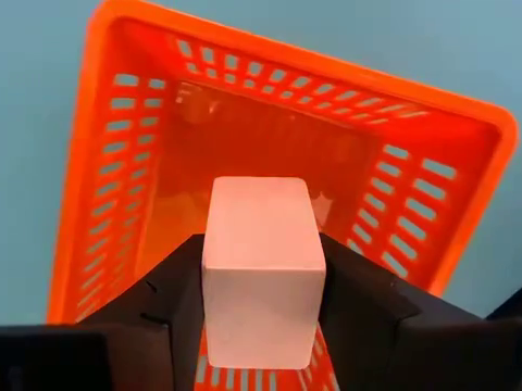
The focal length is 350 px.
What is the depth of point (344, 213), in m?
0.155
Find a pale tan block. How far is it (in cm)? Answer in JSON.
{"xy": [263, 244], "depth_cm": 9.3}
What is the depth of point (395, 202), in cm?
13.1
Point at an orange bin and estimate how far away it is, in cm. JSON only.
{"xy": [159, 163], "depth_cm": 15.3}
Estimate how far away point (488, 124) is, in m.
0.094
